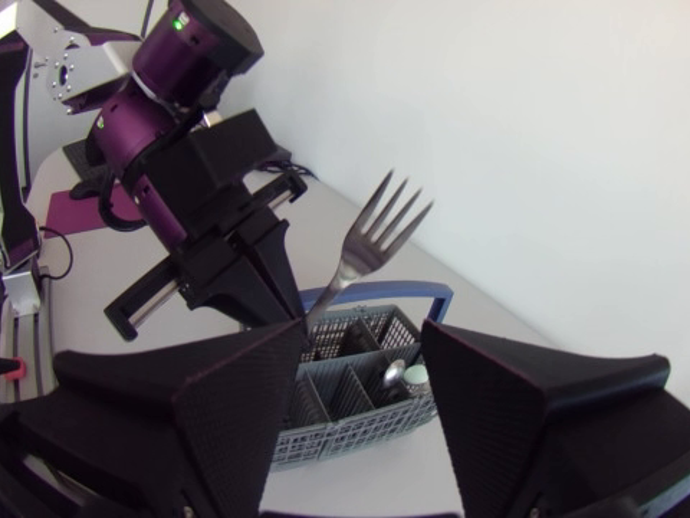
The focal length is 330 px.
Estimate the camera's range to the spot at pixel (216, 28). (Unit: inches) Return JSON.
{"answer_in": 5}
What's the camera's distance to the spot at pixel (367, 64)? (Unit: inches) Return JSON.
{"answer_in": 36}
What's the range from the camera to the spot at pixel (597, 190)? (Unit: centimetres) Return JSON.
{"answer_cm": 54}
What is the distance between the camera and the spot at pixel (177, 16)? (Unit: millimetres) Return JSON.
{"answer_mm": 127}
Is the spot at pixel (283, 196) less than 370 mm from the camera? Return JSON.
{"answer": true}
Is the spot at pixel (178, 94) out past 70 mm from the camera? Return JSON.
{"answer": true}
